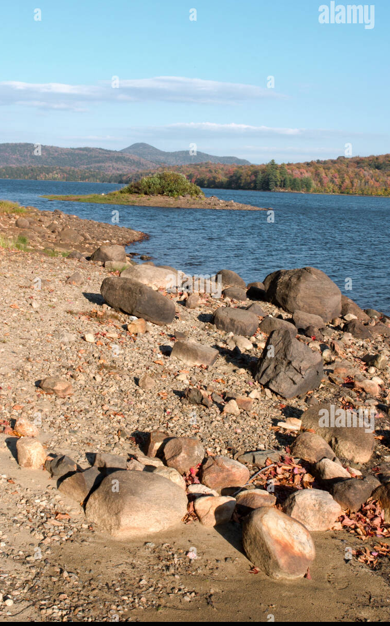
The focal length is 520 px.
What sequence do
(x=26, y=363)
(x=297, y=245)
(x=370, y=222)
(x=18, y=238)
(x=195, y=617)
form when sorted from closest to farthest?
1. (x=195, y=617)
2. (x=26, y=363)
3. (x=18, y=238)
4. (x=297, y=245)
5. (x=370, y=222)

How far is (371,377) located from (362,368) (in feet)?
2.53

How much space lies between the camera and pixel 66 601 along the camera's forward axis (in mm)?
4888

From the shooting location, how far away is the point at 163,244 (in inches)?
1379

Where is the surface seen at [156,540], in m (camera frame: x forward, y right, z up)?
(6.13, -0.46, -2.69)

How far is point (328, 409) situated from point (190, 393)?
2.62 metres

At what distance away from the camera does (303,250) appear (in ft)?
128

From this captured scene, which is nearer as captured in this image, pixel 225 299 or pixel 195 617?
pixel 195 617

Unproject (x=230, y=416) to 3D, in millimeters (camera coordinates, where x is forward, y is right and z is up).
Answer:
(9651, 665, -1916)

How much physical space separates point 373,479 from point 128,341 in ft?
20.5

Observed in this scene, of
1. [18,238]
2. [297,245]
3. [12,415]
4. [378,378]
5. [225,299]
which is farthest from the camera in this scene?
[297,245]

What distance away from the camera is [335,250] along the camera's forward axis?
131 ft

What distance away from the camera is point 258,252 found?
35.5 metres

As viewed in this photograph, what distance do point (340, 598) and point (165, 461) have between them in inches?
122

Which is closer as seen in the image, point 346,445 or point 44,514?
point 44,514

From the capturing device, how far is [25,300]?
13674 mm

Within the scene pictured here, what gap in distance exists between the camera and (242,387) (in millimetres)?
10923

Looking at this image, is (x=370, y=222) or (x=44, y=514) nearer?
(x=44, y=514)

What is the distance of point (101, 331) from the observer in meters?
12.4

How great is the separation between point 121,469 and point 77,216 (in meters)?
41.5

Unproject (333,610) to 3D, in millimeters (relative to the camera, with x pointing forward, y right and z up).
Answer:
(5315, 1412, -3038)

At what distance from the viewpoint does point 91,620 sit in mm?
4709
